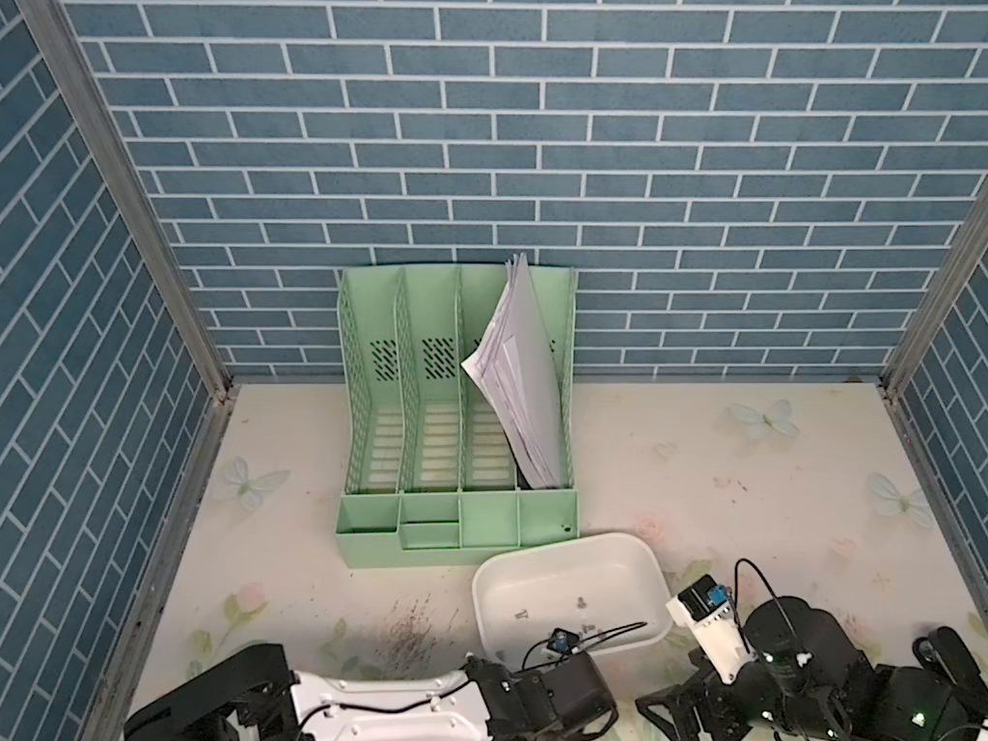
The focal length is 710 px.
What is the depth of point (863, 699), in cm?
56.4
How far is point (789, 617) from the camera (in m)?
0.540
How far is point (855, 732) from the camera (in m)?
0.550
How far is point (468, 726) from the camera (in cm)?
55.9
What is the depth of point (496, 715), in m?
0.606
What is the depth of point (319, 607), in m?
0.959
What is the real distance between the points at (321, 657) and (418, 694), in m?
0.412
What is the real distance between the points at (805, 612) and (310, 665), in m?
0.621
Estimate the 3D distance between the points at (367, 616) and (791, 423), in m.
0.742
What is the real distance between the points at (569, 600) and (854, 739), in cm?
46.6
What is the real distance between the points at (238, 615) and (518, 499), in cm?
40.6
